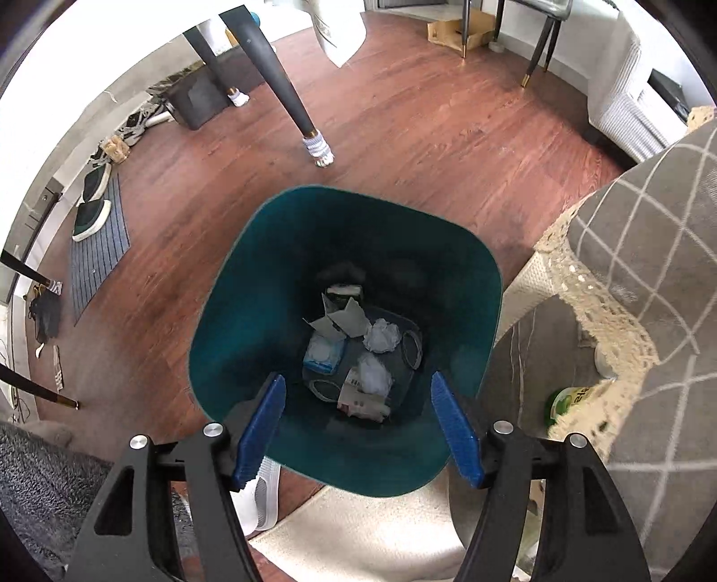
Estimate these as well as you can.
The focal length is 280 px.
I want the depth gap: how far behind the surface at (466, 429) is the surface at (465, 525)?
around 0.187 m
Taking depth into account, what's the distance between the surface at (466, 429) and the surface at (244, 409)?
around 0.073 m
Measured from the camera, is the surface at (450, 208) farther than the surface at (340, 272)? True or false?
true
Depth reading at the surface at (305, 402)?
around 0.391 m
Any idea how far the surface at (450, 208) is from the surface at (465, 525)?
around 0.574 m
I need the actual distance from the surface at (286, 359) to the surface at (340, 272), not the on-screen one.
around 0.155 m
